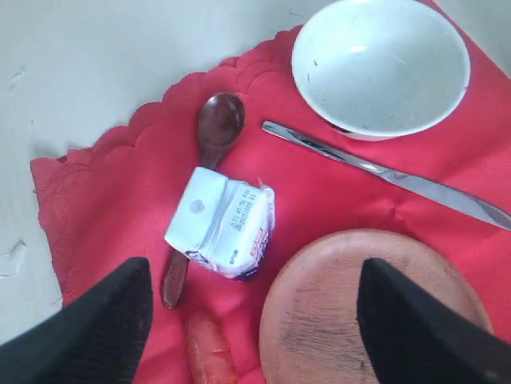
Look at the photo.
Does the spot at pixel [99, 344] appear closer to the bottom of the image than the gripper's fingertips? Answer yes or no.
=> Yes.
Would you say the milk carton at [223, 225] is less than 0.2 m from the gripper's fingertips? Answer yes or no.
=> yes
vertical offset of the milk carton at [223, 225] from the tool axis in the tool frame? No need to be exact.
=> The up/down offset of the milk carton at [223, 225] from the tool axis, in the tool frame, is 0.02 m down.
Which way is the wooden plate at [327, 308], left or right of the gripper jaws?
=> Right!
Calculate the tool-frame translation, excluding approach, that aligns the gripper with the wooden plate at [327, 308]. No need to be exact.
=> Shift 0.05 m to the right and 0.11 m down.
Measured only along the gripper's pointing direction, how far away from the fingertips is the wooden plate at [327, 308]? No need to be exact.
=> About 0.12 m along the axis.
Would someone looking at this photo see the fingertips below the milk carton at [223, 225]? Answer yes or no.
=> Yes.
